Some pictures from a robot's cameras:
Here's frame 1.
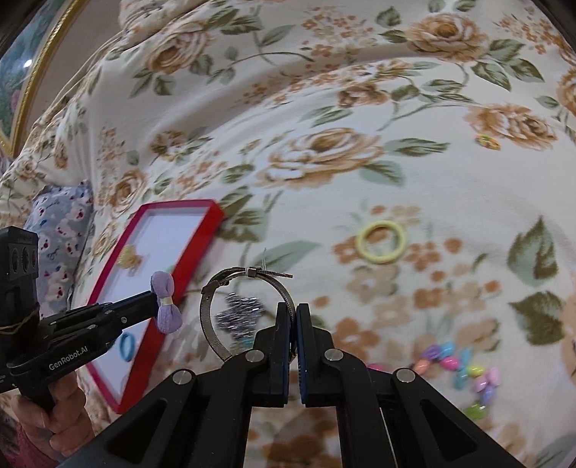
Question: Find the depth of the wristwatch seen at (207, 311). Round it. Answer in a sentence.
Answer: The wristwatch seen at (207, 311) is at a depth of 5 inches.

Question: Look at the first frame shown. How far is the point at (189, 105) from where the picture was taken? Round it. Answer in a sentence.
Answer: Along the camera's viewing axis, the point at (189, 105) is 17 inches out.

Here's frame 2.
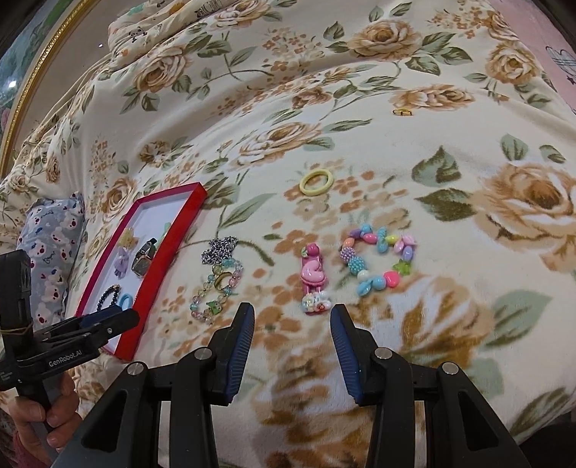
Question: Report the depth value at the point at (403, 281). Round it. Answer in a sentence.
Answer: The z-distance from the camera to the point at (403, 281) is 6 inches.

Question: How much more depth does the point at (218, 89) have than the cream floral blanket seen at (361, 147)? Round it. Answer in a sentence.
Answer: The offset in depth of the point at (218, 89) relative to the cream floral blanket seen at (361, 147) is 9 inches.

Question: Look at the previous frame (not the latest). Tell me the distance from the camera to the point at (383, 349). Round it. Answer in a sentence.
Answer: The depth at the point at (383, 349) is 5 inches.

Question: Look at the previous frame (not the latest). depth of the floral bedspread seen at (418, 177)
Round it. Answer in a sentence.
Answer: The estimated depth of the floral bedspread seen at (418, 177) from the camera is 8 inches.

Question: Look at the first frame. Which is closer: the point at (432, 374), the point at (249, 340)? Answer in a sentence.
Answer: Comparing how far the point at (432, 374) and the point at (249, 340) are from the camera, the nearer is the point at (432, 374).

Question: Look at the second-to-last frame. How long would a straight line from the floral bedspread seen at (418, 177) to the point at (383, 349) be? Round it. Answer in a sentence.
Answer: A straight line from the floral bedspread seen at (418, 177) to the point at (383, 349) would be 6 inches long.

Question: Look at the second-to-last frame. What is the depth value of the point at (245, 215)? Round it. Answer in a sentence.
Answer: The camera sees the point at (245, 215) at a depth of 11 inches.

